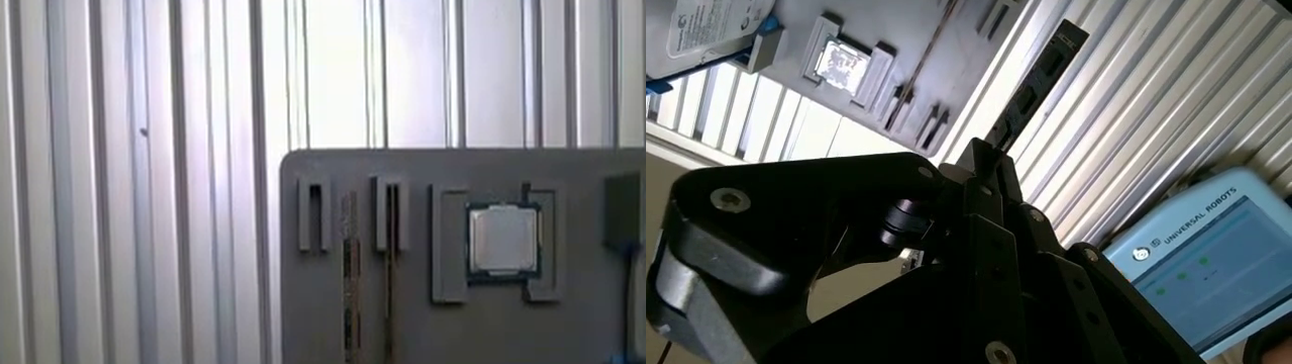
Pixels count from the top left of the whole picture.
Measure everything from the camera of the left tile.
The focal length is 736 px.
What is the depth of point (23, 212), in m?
0.363
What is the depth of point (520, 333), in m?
0.364
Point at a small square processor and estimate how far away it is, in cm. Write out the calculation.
Pixel: (505, 242)
Endpoints: (503, 203), (503, 277)
Apparent span = 277 - 203 = 74 px
Actual span ≈ 3.5 cm
Distance from the camera = focal length · actual span / apparent span = 736 · 3.5 / 74 = 34.8 cm
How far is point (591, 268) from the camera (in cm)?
36.2
